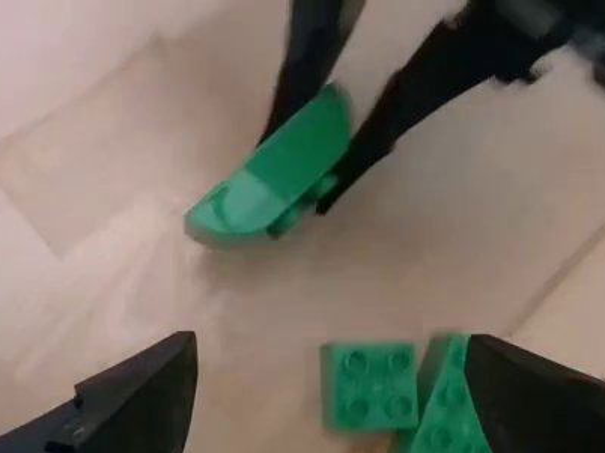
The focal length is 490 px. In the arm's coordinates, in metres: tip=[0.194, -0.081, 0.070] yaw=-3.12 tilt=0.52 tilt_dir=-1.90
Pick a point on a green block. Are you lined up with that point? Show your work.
Green block: pixel (370, 401)
Going straight down, the gripper lands at: (268, 354)
Offset right in the image ≈ 0.034 m
Offset up in the image ≈ -0.017 m
Image right, in the arm's axes = (cos(yaw), sin(yaw)) = (cos(-3.12), sin(-3.12)) = (-1.000, -0.022)
Image up, in the arm's axes = (-sin(yaw), cos(yaw)) = (0.022, -1.000)
Move = offset right × image right + offset up × image up = 0.034 × (-1.000, -0.022) + (-0.017) × (0.022, -1.000) = (-0.034, 0.016) m
New position = tip + move = (0.194, -0.081) + (-0.034, 0.016) = (0.160, -0.065) m
Distance to move = √((-0.034)² + 0.016²) = 0.038 m
Lined up (within 0.02 m)? 0.038 ≥ 0.02, so no
